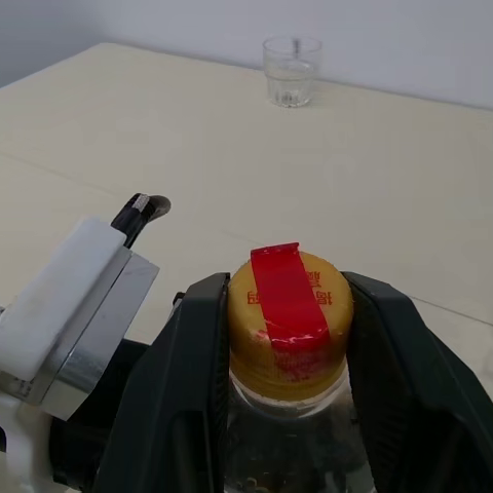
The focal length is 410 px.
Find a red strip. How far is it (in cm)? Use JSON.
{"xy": [290, 294], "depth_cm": 8.3}
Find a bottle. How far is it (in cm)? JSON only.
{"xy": [290, 412], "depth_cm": 9.1}
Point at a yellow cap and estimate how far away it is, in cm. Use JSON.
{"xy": [288, 326], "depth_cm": 7.7}
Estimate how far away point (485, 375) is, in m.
0.292
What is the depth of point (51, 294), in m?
0.110
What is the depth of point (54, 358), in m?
0.108
